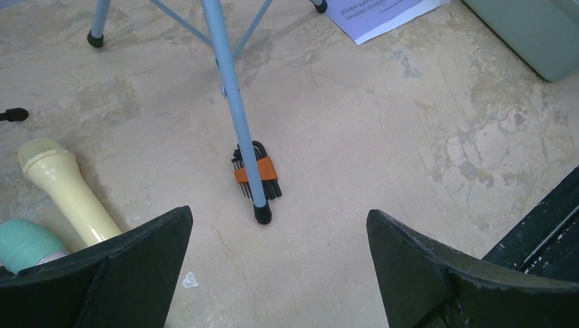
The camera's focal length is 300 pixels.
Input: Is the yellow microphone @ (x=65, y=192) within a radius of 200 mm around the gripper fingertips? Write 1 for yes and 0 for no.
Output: 0
